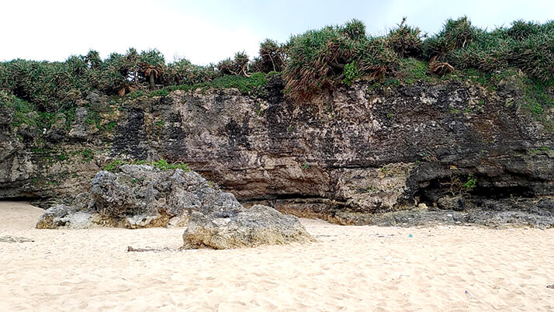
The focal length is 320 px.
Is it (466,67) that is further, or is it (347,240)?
(466,67)

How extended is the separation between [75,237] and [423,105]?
13.2 meters

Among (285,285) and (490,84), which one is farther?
(490,84)

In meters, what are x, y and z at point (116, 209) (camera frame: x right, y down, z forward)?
(-5.50, 1.85, 10.84)

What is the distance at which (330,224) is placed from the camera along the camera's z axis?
1295 centimetres

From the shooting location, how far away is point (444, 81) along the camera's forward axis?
13.3 meters

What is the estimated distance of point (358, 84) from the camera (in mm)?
13875

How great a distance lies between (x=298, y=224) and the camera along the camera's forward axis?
746cm

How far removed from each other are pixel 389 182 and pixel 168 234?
8.85 metres

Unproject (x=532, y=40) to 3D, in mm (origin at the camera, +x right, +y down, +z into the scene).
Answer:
(10327, -4654, 12742)

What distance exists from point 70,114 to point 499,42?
1944cm

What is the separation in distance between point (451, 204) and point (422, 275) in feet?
30.1

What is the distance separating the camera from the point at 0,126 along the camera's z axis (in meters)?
13.3

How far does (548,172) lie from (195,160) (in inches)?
561

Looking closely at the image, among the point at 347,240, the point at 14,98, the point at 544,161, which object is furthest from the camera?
the point at 14,98

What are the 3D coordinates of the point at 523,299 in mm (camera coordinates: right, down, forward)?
(2965, 1732, 3797)

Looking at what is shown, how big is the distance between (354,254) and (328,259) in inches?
26.9

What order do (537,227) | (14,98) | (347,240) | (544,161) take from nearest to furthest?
1. (347,240)
2. (537,227)
3. (544,161)
4. (14,98)

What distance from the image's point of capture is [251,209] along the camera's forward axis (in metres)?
7.63

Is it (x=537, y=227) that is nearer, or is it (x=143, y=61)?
(x=537, y=227)

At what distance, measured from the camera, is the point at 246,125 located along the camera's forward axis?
49.4 feet

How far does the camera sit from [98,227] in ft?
34.4

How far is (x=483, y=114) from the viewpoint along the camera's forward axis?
41.7ft
